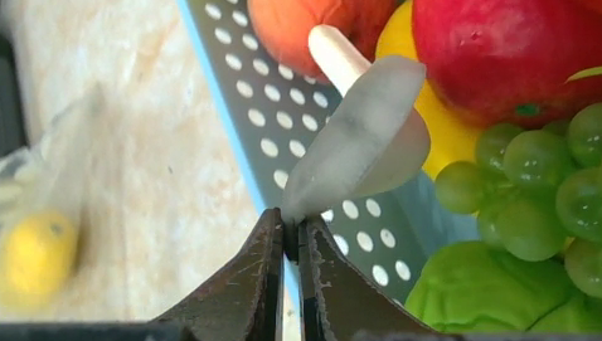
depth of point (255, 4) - 23.4 cm
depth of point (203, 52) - 22.7 cm
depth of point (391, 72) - 13.3 cm
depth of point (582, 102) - 15.5 cm
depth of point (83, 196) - 46.8 cm
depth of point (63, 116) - 45.7 cm
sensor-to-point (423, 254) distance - 24.3 cm
